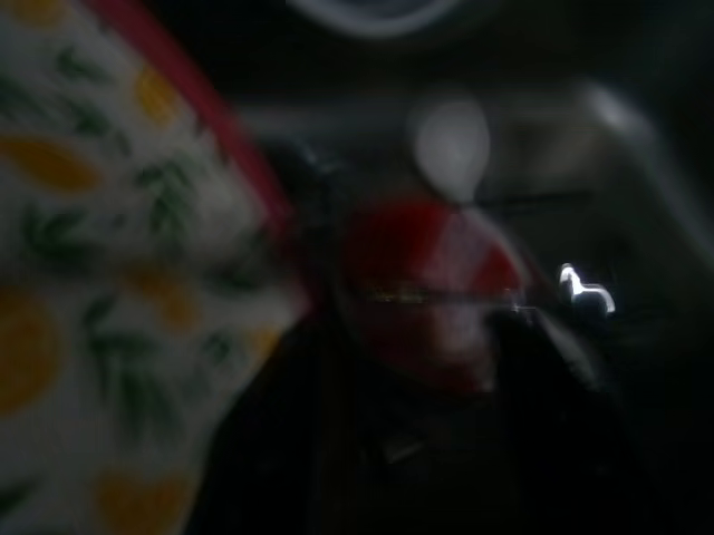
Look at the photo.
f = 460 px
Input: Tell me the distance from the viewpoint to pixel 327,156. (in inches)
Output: 12.8
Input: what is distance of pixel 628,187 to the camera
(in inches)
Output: 15.5
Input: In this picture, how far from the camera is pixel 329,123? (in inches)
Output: 13.4
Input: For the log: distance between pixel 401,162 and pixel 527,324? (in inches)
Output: 10.3
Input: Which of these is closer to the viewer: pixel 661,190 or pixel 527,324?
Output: pixel 527,324
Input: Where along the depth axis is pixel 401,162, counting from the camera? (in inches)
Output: 13.5
